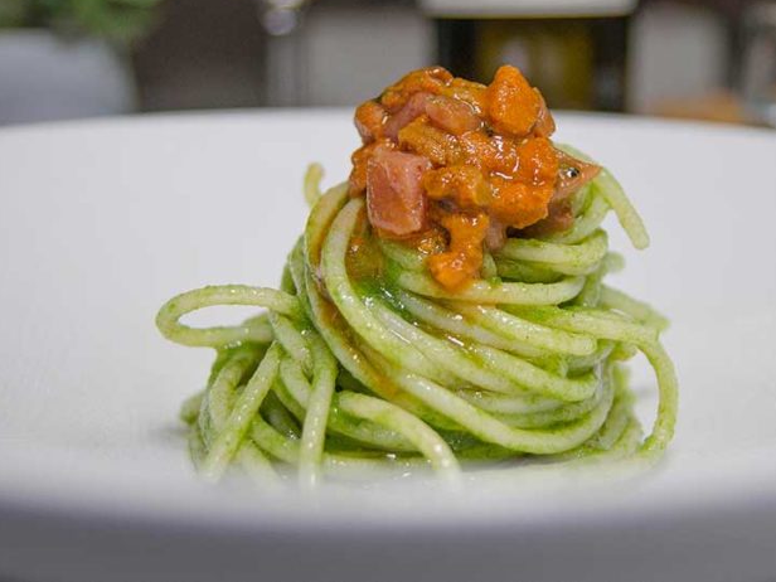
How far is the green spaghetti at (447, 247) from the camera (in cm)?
43.3
